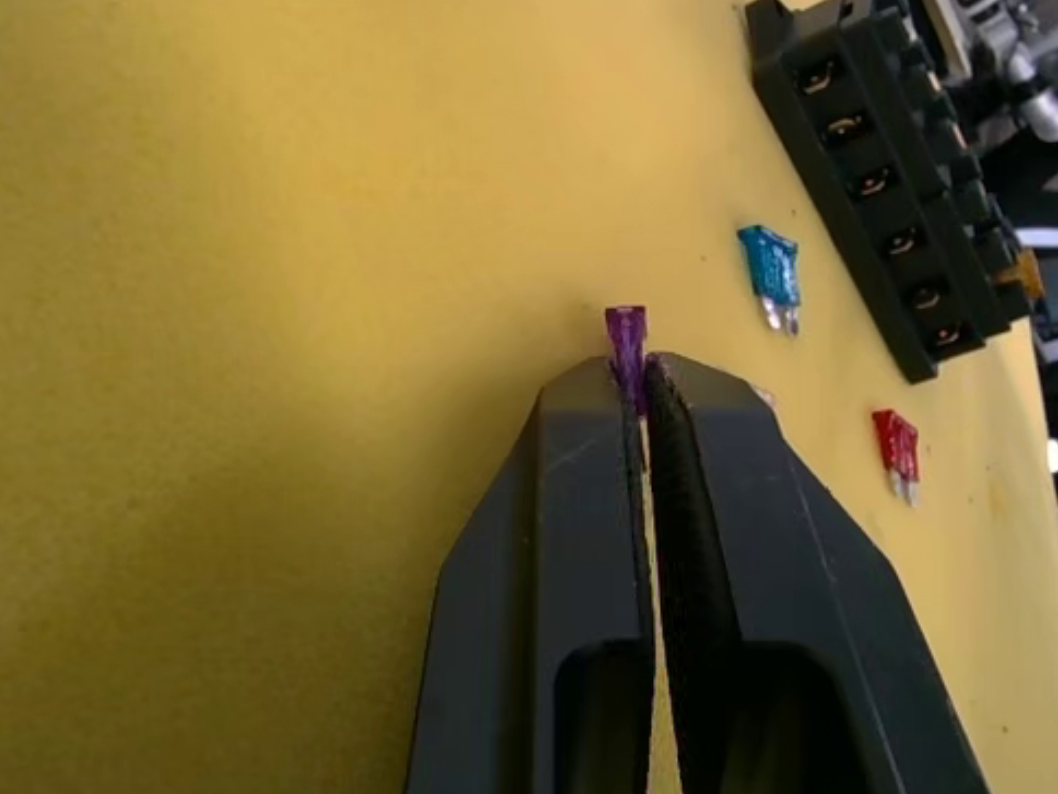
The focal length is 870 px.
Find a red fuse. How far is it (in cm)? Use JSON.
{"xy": [892, 431], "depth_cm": 19.1}
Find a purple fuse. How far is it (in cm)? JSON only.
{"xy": [626, 322], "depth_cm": 10.5}
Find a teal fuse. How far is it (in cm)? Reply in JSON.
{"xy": [772, 257], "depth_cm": 16.4}
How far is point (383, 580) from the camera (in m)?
0.077
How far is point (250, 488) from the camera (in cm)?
7.1
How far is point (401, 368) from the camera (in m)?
0.088
